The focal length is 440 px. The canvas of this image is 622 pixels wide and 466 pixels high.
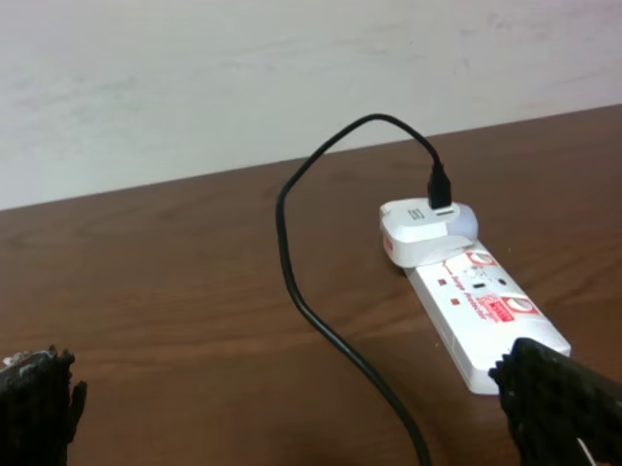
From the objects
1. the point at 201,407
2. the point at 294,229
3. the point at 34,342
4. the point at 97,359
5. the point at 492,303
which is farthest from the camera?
the point at 294,229

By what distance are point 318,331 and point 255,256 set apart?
120mm

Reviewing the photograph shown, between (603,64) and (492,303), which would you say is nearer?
(492,303)

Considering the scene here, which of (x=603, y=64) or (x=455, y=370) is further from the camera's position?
(x=603, y=64)

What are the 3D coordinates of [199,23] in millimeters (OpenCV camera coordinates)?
(-135, -253, 510)

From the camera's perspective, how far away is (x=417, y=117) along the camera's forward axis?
0.613 metres

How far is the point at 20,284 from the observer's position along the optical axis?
1.410 feet

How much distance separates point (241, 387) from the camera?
293 millimetres

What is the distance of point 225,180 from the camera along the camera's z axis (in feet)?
1.895

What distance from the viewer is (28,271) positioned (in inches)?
17.73

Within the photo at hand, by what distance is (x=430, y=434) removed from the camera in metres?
0.253

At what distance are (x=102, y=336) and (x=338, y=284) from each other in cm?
20.2

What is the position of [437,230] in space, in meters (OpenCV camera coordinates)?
(0.094, -0.002, 0.335)

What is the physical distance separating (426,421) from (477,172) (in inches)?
13.48

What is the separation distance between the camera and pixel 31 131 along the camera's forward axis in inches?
21.47

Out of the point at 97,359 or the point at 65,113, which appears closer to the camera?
the point at 97,359

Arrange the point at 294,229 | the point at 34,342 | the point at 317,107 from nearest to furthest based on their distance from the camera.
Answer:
1. the point at 34,342
2. the point at 294,229
3. the point at 317,107

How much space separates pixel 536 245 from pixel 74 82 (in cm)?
54.9

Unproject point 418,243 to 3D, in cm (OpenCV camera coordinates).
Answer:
(8.0, 0.7, 33.5)

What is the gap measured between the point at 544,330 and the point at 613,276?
114mm

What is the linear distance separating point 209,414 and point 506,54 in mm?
565

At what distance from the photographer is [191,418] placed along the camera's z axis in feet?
0.905

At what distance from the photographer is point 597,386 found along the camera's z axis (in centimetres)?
7.4
